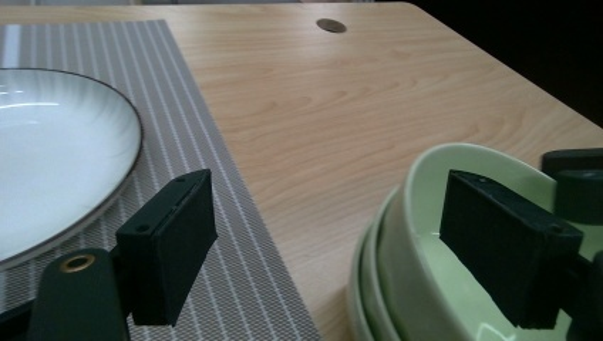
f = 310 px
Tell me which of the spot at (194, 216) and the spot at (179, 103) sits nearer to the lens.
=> the spot at (194, 216)
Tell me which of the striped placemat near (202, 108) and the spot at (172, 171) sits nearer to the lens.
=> the spot at (172, 171)
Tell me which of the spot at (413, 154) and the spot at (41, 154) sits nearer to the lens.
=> the spot at (41, 154)
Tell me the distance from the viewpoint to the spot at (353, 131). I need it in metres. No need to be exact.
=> 0.32 m
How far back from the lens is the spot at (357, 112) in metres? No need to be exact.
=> 0.34 m
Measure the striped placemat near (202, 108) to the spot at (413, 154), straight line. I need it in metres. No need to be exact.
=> 0.22 m
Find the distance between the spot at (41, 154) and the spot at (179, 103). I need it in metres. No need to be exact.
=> 0.12 m
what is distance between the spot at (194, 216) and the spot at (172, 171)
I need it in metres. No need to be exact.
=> 0.18 m
